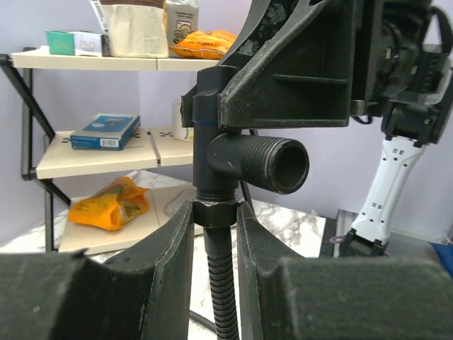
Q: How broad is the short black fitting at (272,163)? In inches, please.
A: I'd say 0.7 inches.
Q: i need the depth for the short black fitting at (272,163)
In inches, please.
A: I'd estimate 3.6 inches.
